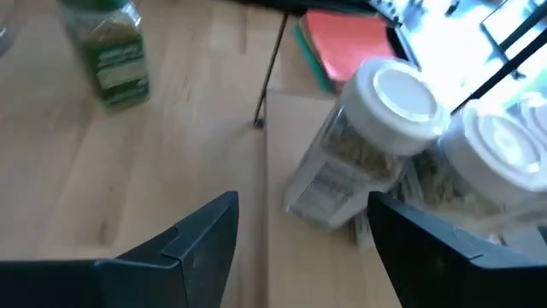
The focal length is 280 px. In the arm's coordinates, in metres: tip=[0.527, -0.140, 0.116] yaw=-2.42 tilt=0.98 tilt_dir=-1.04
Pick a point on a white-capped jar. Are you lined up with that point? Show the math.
White-capped jar: pixel (473, 180)
Spot straight below the gripper: (247, 268)
Error right in the image ~ 0.072 m
Error up in the image ~ 0.012 m
Image right, in the arm's axes = (cos(yaw), sin(yaw)) = (cos(-2.42), sin(-2.42)) = (-0.751, -0.661)
Image up, in the arm's axes = (-sin(yaw), cos(yaw)) = (0.661, -0.751)
Move = error right * image right + error up * image up = 0.072 * (-0.751, -0.661) + 0.012 * (0.661, -0.751) = (-0.046, -0.057) m
New position = tip + move = (0.527, -0.140) + (-0.046, -0.057) = (0.481, -0.197) m
Distance to move = sqrt((-0.046)**2 + (-0.057)**2) = 0.073 m
Lined up (within 0.02 m)? 0.073 >= 0.02, so no
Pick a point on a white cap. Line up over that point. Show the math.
White cap: pixel (397, 115)
Spot straight below the gripper: (247, 268)
Error right in the image ~ 0.029 m
Error up in the image ~ 0.028 m
Image right, in the arm's axes = (cos(yaw), sin(yaw)) = (cos(-2.42), sin(-2.42)) = (-0.751, -0.661)
Image up, in the arm's axes = (-sin(yaw), cos(yaw)) = (0.661, -0.751)
Move = error right * image right + error up * image up = 0.029 * (-0.751, -0.661) + 0.028 * (0.661, -0.751) = (-0.003, -0.040) m
New position = tip + move = (0.527, -0.140) + (-0.003, -0.040) = (0.524, -0.180) m
Distance to move = sqrt((-0.003)**2 + (-0.040)**2) = 0.040 m
Already lined up (within 0.02 m)? 0.040 >= 0.02, so no
